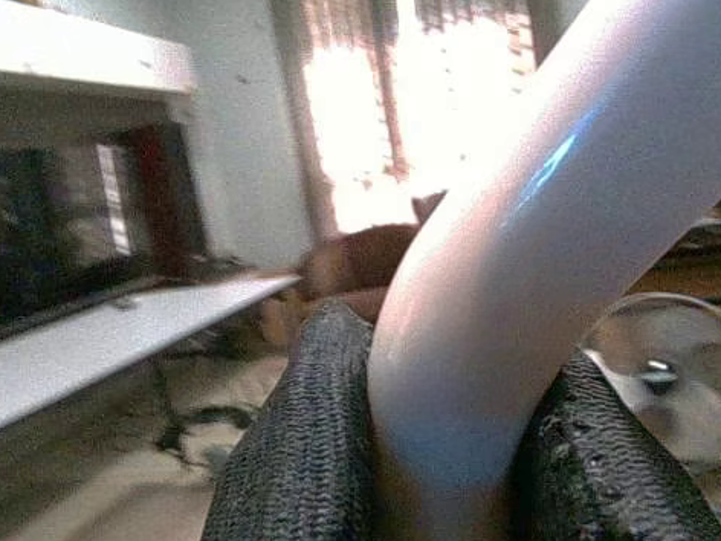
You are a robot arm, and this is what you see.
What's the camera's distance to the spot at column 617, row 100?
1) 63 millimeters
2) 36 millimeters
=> 1
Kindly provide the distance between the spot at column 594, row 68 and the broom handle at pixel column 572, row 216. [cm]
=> 1.6 centimeters
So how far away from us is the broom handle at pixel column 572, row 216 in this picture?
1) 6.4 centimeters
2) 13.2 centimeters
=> 1
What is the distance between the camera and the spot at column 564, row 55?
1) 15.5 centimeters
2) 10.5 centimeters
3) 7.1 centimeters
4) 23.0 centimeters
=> 3
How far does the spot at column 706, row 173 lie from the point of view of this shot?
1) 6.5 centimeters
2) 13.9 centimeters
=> 1
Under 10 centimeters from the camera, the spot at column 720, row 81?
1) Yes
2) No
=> 1
